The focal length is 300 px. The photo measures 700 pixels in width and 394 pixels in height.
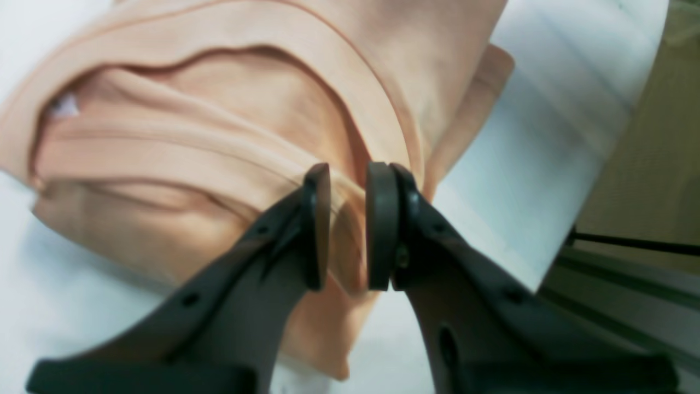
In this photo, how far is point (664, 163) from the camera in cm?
110.3

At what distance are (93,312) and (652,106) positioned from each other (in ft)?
5.293

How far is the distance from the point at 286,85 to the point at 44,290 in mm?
184

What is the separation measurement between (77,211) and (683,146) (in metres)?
1.688

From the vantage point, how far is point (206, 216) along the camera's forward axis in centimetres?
12.7

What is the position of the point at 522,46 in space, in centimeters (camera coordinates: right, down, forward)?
(10.2, -9.4, 18.0)

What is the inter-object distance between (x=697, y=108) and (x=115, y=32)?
172.2 cm

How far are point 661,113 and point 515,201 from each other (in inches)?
56.27

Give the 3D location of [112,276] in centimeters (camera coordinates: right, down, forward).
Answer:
(-13.9, 4.4, 16.9)

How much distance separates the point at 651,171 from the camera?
1102 mm

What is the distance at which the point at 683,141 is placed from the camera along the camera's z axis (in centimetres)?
110.0

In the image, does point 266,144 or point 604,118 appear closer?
point 266,144

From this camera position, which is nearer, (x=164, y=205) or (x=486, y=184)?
(x=164, y=205)

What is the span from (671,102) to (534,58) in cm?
143.5

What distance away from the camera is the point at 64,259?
0.167 meters

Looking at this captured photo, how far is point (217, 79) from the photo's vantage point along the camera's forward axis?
0.468 feet

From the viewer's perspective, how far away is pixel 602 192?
1092mm

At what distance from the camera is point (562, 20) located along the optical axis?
7.08 inches

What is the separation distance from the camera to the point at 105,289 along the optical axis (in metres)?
0.170

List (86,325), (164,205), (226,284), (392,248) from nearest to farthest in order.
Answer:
(226,284) < (392,248) < (164,205) < (86,325)

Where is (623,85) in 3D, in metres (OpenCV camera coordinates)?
(0.167, -0.072, 0.183)

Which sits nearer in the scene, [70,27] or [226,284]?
[226,284]

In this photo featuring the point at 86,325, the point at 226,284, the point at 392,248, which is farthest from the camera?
the point at 86,325
